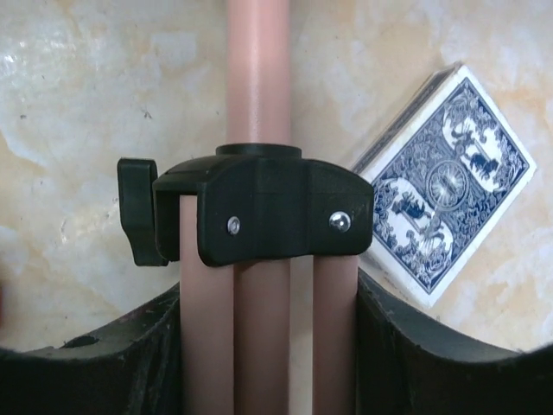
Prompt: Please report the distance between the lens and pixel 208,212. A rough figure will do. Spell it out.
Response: eight centimetres

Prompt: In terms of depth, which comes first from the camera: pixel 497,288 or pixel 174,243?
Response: pixel 174,243

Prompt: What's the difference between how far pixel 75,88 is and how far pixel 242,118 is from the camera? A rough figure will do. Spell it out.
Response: four centimetres

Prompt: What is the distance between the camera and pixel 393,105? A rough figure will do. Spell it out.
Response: seventeen centimetres

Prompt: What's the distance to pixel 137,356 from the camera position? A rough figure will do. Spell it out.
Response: six centimetres

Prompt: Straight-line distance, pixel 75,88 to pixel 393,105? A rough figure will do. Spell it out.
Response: thirteen centimetres

